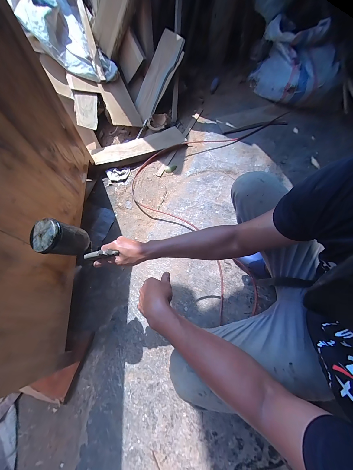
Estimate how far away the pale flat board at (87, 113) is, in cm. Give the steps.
Edges: (85, 93), (86, 128)
Real size: about 19.6 cm
Size in pixels = sqrt((86 - 85)^2 + (128 - 93)^2) = 35 px
Focal length: about 190 px
Distance from the camera = focal length * real size / size in pixels = 190 * 19.6 / 35 = 106.4 cm
